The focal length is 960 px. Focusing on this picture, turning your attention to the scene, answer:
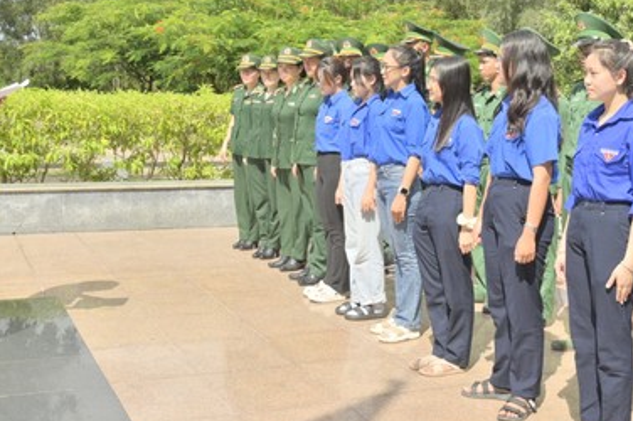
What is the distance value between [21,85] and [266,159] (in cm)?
382

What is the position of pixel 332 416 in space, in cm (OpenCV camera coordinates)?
(8, 99, 474)

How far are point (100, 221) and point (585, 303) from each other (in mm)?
6983

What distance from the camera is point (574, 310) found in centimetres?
419

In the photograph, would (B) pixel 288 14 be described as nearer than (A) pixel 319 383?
No

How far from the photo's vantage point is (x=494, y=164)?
4703 mm

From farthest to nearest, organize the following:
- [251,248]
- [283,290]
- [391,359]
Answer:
[251,248] → [283,290] → [391,359]

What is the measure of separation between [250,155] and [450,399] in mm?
4228

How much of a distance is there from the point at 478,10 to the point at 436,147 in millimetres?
25730

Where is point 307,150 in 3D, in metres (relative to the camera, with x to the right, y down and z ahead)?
(-0.07, -0.48, 7.63)

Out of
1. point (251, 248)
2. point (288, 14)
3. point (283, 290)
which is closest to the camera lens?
point (283, 290)

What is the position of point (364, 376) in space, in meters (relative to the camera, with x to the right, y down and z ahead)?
(0.27, 0.91, 5.39)

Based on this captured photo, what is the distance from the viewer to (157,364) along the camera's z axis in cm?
558

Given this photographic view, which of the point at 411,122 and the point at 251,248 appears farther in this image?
the point at 251,248

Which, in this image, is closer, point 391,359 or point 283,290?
point 391,359

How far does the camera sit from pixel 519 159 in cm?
457

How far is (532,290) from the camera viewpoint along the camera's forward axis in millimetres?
4645

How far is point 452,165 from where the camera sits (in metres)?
5.14

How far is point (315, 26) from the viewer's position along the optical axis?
16.8 meters

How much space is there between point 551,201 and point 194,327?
275 cm

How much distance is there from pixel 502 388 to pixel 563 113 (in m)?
2.49

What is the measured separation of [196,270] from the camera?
8.36 metres

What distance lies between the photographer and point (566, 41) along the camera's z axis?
23753mm
